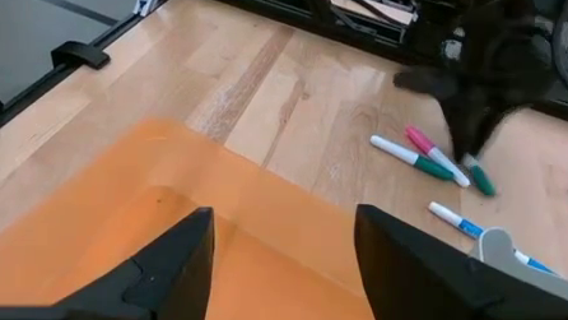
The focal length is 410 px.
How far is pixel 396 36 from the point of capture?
23.79 inches

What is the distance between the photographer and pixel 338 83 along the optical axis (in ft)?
1.701

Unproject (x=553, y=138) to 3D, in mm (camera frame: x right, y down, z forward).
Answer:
(330, -27, 541)

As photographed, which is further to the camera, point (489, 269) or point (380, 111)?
point (380, 111)

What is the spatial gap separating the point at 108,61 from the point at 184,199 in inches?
8.21

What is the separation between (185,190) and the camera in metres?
0.346

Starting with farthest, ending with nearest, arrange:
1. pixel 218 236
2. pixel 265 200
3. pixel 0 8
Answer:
pixel 0 8 → pixel 265 200 → pixel 218 236

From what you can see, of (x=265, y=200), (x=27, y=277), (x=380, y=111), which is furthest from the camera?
(x=380, y=111)

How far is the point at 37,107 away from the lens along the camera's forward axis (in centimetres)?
36.8

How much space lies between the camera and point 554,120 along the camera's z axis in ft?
1.883

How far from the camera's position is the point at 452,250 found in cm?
8.1

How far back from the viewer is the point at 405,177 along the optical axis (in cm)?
42.6

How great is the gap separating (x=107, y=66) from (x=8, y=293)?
267mm

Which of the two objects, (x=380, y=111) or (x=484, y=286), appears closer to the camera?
(x=484, y=286)

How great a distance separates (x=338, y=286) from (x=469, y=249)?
137mm

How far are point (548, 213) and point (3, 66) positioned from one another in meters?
1.857

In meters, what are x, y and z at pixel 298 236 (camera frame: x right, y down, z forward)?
(0.011, 0.062, 0.342)

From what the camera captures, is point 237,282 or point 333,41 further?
point 333,41

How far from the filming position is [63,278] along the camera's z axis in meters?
0.268

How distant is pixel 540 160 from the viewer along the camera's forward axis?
19.78 inches

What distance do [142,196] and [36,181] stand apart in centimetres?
8.6

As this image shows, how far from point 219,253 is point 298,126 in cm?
17.8

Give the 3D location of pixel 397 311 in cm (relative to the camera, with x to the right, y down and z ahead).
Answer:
(2.2, 3.0, 8.5)
